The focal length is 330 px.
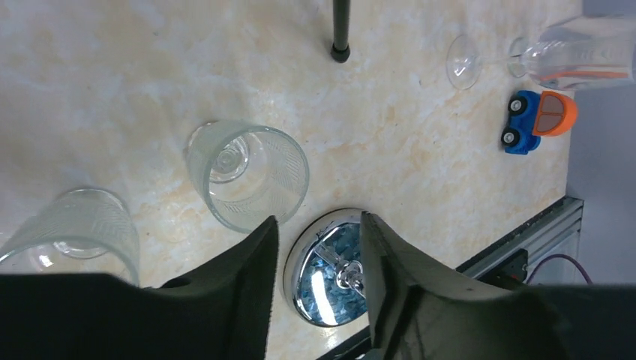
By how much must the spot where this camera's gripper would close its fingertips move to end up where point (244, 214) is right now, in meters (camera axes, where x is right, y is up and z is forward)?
(-0.078, -0.015, 0.171)

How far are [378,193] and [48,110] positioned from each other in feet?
1.057

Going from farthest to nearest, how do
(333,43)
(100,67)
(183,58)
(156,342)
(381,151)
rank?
(381,151) → (333,43) → (183,58) → (100,67) → (156,342)

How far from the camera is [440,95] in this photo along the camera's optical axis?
0.415 metres

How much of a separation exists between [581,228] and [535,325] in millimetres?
884

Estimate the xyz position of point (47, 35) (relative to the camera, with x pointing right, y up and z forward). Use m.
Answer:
(-0.188, 0.098, 0.218)

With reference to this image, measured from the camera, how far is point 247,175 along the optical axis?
1.022ft

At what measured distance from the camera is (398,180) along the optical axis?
413 millimetres

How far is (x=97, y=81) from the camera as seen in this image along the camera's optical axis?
9.34 inches

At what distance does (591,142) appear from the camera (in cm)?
64.6

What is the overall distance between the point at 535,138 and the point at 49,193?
0.593m

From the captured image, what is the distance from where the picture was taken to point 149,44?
0.248 m

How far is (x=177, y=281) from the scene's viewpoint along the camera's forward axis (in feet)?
0.255

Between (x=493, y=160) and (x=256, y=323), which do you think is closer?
(x=256, y=323)

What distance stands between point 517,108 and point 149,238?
0.510m

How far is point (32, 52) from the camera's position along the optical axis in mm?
217

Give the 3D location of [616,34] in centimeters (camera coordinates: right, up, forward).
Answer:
(25.7, 12.7, 28.2)

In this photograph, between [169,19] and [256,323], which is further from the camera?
[169,19]

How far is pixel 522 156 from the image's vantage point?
0.544 meters

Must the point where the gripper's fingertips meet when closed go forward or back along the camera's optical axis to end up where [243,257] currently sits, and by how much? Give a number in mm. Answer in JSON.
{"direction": "back", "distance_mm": 55}

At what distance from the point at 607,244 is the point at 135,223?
0.879m

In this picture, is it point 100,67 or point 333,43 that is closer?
point 100,67

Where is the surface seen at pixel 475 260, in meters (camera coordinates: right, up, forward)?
(0.258, -0.136, 0.545)

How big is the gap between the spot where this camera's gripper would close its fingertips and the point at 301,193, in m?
0.198

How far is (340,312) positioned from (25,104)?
35.1 centimetres

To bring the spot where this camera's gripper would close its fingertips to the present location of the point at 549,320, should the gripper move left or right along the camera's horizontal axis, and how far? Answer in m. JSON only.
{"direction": "right", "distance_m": 0.025}

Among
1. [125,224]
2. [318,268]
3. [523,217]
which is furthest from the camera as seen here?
[523,217]
